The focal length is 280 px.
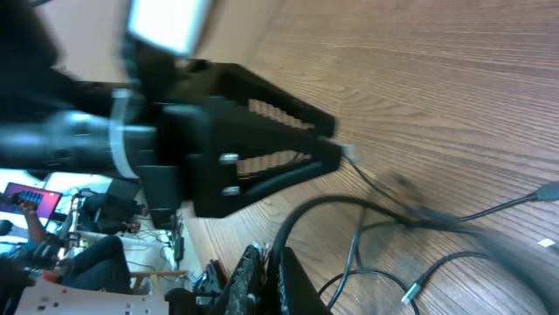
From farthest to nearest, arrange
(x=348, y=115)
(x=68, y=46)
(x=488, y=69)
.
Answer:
(x=68, y=46) → (x=348, y=115) → (x=488, y=69)

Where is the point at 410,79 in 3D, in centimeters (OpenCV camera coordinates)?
(22.1, -12.8, 46.8)

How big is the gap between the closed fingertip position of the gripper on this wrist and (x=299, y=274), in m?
0.024

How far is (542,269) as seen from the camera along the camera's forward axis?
0.278 metres

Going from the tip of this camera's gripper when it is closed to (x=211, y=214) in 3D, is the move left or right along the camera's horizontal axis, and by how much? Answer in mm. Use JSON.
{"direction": "left", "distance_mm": 36}

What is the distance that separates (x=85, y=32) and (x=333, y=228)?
0.857 metres

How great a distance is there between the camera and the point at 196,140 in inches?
5.21

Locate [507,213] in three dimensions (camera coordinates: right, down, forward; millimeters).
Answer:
(256, 63, 313)

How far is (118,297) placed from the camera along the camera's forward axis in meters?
0.408

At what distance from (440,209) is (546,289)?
0.392 feet

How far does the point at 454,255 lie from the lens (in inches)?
13.18

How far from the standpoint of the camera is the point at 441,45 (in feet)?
1.469

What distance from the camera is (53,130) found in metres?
0.146

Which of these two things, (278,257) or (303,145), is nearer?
(278,257)

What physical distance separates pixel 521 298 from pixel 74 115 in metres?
0.409

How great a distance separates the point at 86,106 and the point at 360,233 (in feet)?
1.289

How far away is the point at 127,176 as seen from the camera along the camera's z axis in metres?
0.152

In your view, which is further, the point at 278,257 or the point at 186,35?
the point at 186,35

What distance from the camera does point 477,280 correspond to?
311 mm

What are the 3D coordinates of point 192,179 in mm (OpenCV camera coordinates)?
(-43, 12, 144)

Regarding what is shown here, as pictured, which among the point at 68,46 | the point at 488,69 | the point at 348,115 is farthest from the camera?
the point at 68,46

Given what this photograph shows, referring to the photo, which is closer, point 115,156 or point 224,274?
point 115,156

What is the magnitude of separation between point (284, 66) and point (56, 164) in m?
0.683

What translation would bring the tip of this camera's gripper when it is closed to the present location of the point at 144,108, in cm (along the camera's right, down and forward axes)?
(-6.3, -5.7, 4.0)

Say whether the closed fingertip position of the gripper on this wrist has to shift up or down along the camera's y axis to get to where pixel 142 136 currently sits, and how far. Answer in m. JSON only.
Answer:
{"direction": "up", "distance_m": 0.044}

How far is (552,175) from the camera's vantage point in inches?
11.70

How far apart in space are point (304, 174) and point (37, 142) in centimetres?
14.2
